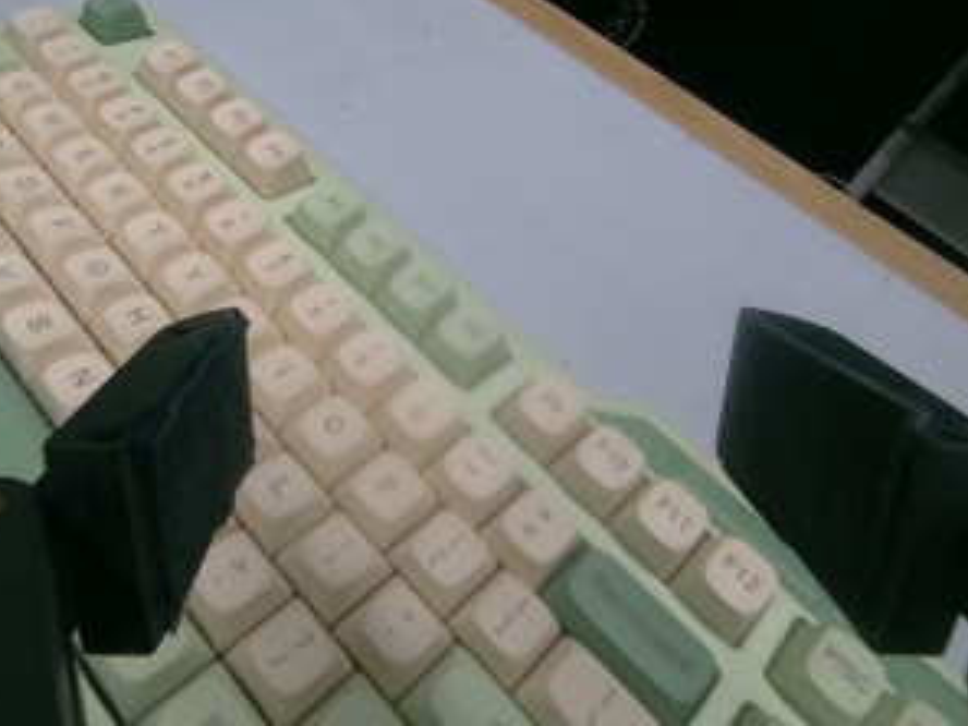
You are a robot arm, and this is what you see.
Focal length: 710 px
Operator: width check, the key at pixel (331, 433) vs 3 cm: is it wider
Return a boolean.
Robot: false
